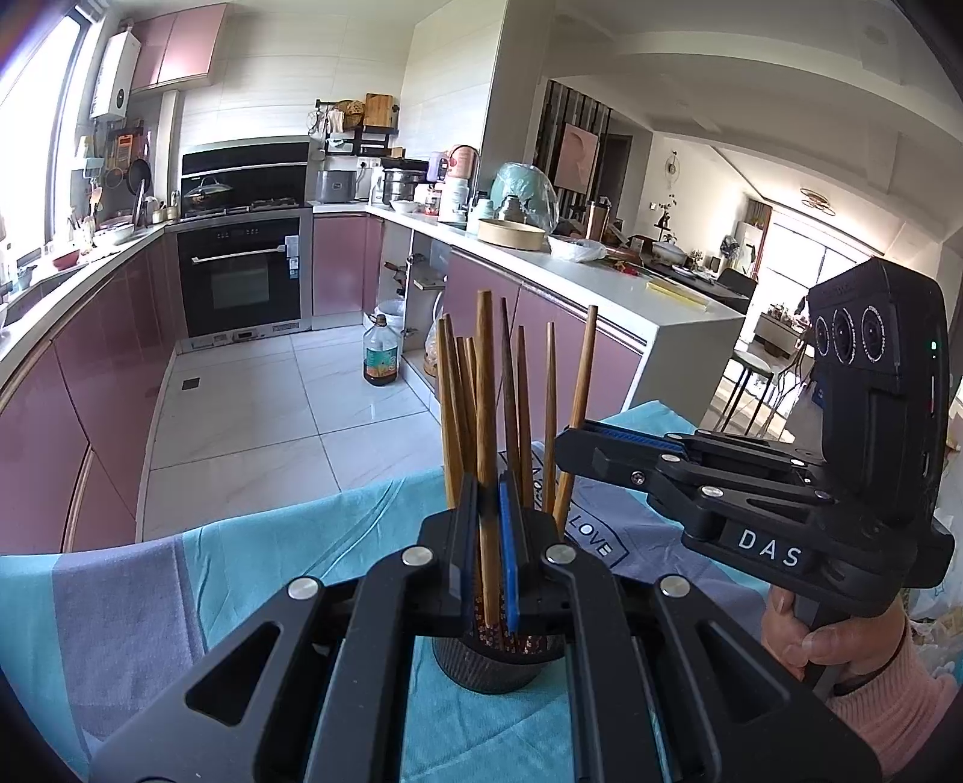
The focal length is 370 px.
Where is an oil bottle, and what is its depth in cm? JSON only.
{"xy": [380, 356], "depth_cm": 162.0}
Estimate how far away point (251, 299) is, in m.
1.717
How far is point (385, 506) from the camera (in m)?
0.292
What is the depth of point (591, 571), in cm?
7.1
